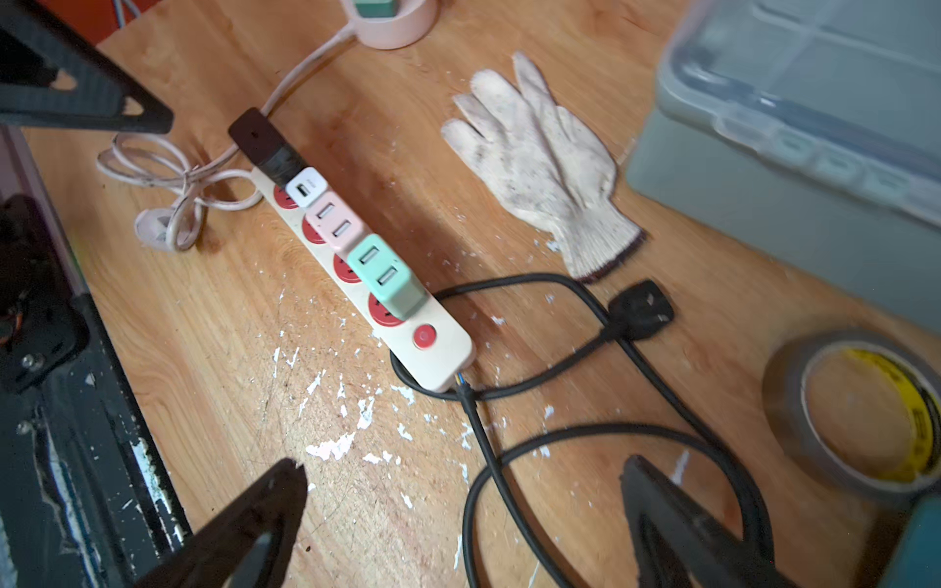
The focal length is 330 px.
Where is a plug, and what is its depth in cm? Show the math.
Position in the image: (383, 272)
Opposite edges: (371, 291), (403, 262)
Apparent size = √((403 - 371)² + (291 - 262)²) = 43 px
Physical size ≈ 2.5 cm
Depth = focal length × physical size / apparent size = 330 × 2.5 / 43 = 19.2 cm
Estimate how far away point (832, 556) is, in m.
0.203
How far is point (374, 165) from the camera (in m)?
0.317
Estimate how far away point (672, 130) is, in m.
0.205
